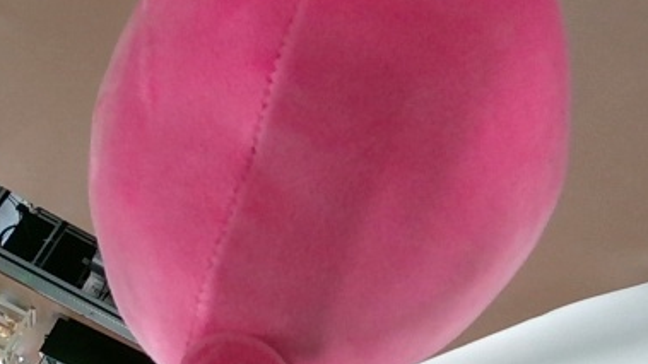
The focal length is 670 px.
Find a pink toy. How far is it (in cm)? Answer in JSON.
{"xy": [329, 139], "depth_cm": 15.2}
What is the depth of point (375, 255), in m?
0.153
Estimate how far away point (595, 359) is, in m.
0.950
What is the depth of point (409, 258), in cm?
15.5
